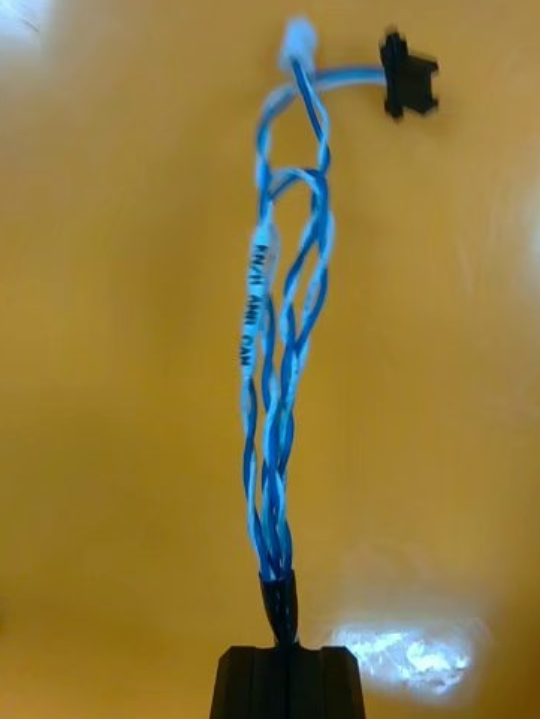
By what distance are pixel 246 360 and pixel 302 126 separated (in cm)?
4.7

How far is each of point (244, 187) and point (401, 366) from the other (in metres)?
0.049

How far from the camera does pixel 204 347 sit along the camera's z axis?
0.124m

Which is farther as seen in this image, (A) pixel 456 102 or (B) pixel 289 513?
(B) pixel 289 513

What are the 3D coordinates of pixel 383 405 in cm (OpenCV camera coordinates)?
(2.5, 1.0, 12.7)

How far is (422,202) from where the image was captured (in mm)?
116

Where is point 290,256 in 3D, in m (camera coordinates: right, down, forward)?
(0.004, -0.020, 0.118)

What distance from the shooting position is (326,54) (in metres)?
0.109

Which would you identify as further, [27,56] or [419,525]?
[419,525]

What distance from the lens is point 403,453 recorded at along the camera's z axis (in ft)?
0.427

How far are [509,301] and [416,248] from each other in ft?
0.074

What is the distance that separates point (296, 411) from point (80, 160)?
0.066 metres

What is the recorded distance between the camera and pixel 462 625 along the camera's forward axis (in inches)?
5.64

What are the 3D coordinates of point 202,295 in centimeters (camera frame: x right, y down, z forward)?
(-1.4, -1.3, 12.1)

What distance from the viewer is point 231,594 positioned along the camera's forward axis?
14.1 centimetres

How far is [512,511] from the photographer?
0.134 m

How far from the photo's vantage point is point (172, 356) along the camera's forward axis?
0.125 m

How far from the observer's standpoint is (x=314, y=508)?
0.441ft

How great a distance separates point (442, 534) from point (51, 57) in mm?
128

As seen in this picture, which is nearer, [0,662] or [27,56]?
[27,56]
